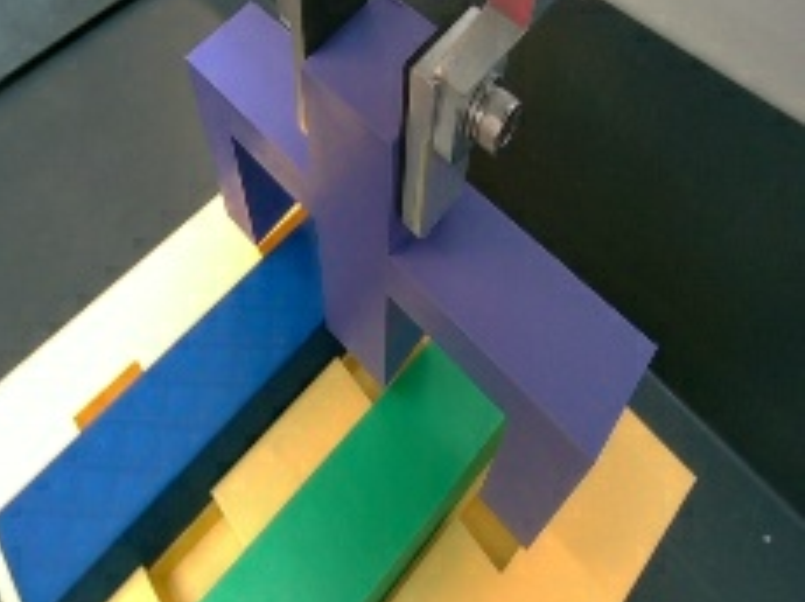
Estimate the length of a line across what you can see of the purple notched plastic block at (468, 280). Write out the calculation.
Real size ≈ 15.3 cm
Opposite edges: (241, 16), (604, 438)
Apparent size = √((604 - 241)² + (438 - 16)²) = 557 px
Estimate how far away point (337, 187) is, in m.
0.151
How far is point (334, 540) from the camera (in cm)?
19.0
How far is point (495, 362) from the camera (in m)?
0.135
